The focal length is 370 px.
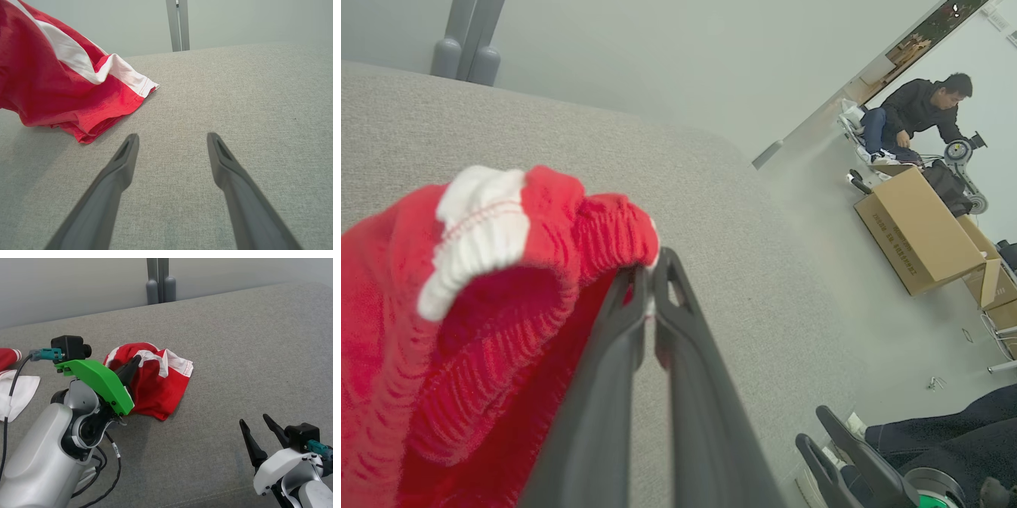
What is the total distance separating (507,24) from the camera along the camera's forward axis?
58.8cm

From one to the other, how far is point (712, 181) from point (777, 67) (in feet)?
1.999

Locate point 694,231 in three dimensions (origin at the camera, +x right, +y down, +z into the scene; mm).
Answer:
(19, -29, 471)

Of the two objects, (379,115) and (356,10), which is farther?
(356,10)

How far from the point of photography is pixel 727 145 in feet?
2.346

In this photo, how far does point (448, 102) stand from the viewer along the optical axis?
33.9 cm

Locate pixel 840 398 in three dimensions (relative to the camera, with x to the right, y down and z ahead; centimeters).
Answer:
(21.0, 18.9, 51.2)

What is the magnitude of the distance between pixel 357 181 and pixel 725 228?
411 mm

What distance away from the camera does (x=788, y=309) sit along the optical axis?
0.531m

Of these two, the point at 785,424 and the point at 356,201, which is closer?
the point at 356,201

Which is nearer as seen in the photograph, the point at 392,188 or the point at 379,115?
the point at 392,188

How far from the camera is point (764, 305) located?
19.47 inches

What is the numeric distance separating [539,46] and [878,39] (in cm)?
96.9

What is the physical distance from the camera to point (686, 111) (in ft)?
3.322

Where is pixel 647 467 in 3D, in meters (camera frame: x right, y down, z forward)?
(-0.024, 0.164, 0.287)

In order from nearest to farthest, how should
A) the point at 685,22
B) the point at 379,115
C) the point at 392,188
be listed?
the point at 392,188 → the point at 379,115 → the point at 685,22

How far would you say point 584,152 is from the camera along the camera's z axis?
0.418 metres

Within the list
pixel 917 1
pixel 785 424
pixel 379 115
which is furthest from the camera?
pixel 917 1

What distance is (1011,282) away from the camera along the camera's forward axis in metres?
2.977

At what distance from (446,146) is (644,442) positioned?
300 millimetres

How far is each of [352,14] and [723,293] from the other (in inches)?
25.63

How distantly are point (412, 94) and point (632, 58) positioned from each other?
555 millimetres

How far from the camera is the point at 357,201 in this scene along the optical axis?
0.231 m
